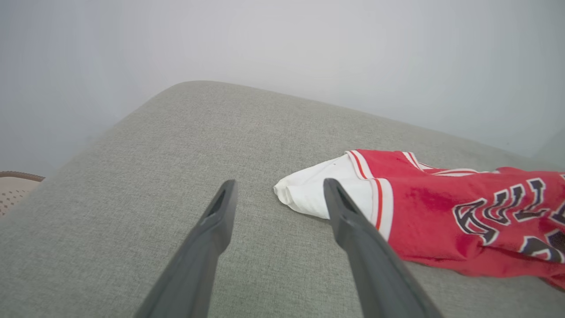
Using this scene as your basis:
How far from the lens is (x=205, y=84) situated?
0.454m

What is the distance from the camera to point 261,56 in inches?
21.47

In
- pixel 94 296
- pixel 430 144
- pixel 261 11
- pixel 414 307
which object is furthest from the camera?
pixel 261 11

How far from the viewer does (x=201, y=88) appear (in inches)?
17.22

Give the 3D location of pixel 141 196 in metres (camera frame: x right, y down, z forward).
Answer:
(-0.147, 0.047, 0.226)

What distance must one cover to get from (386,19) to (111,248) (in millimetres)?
606

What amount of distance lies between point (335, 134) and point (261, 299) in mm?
248

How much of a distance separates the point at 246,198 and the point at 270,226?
0.135ft

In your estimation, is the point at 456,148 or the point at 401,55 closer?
the point at 456,148

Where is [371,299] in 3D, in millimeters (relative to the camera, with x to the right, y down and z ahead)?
(25, 41, 59)

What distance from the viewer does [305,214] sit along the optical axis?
8.80 inches

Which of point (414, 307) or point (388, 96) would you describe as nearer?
point (414, 307)

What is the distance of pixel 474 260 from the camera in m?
0.192

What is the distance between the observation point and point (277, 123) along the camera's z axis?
352 mm

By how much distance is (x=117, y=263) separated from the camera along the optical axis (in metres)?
0.179

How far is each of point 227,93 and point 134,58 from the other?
33.4cm

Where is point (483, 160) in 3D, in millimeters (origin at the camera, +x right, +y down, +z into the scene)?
(328, 14, 340)

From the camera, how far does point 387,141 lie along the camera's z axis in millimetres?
346

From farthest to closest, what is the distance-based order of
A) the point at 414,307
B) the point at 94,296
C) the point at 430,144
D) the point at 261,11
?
the point at 261,11
the point at 430,144
the point at 94,296
the point at 414,307

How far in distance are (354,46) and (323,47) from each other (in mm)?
73

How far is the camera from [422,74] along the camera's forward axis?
0.528 metres

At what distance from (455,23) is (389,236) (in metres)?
0.525

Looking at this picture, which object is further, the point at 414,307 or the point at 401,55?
the point at 401,55
